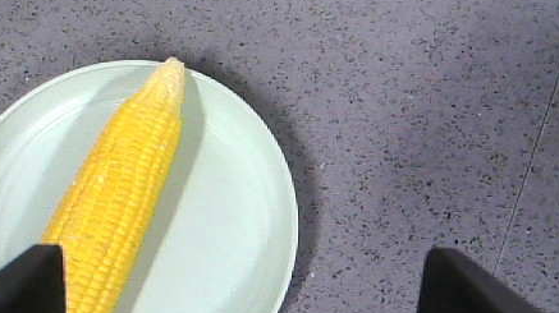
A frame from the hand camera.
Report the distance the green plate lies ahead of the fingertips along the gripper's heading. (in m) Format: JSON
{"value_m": 0.193}
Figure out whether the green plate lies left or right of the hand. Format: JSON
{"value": "left"}
